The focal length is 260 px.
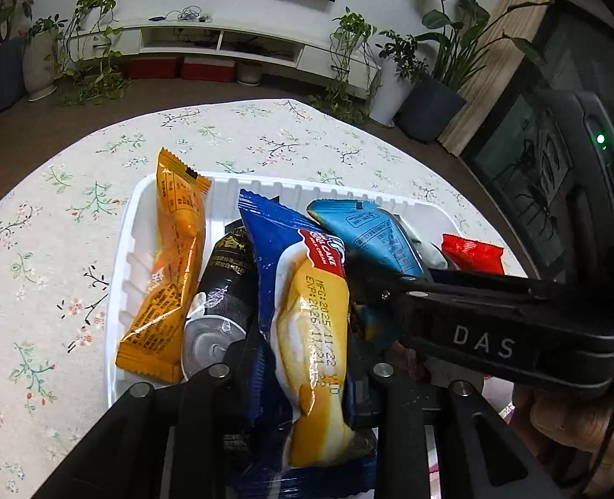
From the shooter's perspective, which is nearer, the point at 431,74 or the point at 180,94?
the point at 180,94

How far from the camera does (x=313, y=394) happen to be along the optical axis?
0.215 ft

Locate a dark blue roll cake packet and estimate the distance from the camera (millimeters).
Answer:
[306,313], 78 millimeters

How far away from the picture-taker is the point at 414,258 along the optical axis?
0.13m

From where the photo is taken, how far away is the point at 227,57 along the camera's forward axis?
4.246 ft

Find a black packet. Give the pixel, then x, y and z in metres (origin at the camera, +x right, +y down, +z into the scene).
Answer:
(225, 296), at (-0.033, 0.019, 0.102)

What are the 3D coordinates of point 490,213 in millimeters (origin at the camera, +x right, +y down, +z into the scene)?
(1456, -286, 1718)

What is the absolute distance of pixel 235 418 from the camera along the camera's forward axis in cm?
5.8

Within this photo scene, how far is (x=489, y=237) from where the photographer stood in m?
0.32

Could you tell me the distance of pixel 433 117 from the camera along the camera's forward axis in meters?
1.68

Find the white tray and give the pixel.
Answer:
(135, 219)

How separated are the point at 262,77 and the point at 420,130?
125.0cm

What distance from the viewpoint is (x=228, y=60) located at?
1.31 metres

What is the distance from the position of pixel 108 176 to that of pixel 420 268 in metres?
0.23

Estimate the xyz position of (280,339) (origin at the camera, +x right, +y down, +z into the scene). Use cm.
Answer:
(-0.8, 2.7, 7.7)

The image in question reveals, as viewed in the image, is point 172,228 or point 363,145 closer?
point 172,228

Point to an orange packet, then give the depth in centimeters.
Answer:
(173,270), 10.4 centimeters

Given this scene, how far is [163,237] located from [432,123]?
7.147ft

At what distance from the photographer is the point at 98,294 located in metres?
0.11

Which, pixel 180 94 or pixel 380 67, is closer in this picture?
pixel 180 94

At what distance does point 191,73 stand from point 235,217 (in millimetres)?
1730
